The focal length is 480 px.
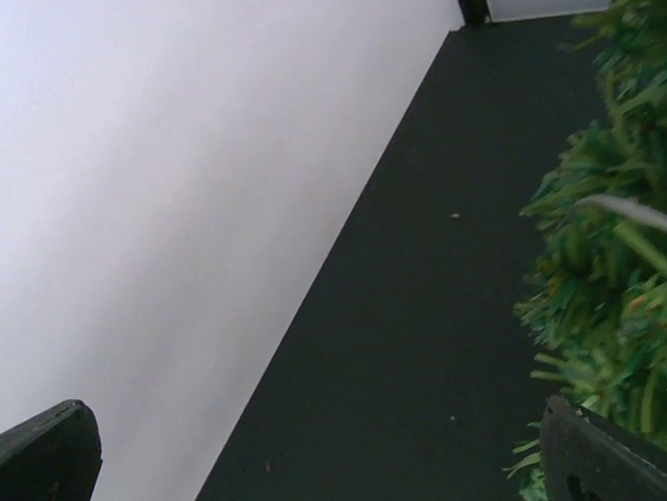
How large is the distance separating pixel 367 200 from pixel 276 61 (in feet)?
0.704

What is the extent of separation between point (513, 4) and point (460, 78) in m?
0.170

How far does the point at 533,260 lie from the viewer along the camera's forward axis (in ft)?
1.564

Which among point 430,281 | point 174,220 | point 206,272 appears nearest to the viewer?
point 174,220

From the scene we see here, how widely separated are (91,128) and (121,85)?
44 millimetres

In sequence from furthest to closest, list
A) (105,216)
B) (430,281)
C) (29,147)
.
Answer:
(430,281)
(105,216)
(29,147)

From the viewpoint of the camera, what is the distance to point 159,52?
1.314 feet

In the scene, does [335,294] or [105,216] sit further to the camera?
[335,294]

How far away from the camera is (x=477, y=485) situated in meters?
0.398

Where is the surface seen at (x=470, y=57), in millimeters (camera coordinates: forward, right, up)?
(674, 191, 270)

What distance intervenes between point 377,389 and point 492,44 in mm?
495

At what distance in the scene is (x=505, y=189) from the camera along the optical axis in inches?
21.09

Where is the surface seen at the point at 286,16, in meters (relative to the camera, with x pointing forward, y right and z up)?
(0.494, -0.049, 0.242)

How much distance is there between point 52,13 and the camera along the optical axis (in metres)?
0.336

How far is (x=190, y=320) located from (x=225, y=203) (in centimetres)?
12.4

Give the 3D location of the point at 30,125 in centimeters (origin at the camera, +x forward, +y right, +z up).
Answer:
(33.8, -22.1, 9.1)

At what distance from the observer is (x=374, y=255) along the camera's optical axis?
0.577 metres

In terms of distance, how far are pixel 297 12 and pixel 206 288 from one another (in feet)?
1.003

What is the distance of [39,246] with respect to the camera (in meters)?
0.358

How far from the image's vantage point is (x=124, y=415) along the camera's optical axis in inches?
17.38

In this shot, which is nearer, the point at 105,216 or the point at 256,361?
the point at 105,216

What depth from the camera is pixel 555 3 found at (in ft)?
2.260
